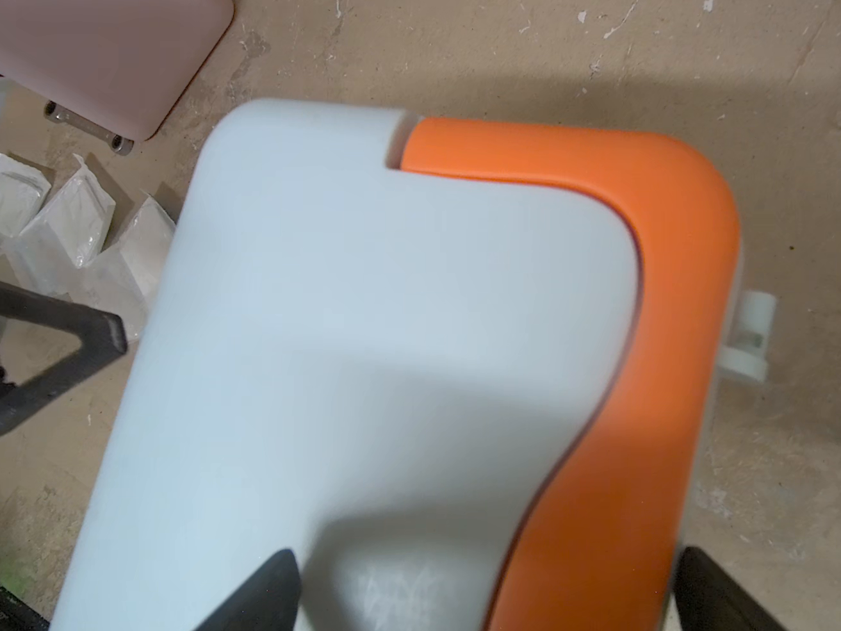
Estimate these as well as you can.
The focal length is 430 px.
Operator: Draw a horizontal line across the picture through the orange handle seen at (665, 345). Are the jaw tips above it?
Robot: no
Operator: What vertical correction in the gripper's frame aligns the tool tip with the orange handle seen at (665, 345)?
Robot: 1.9 inches up
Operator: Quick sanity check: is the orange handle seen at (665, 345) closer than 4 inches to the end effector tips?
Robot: yes
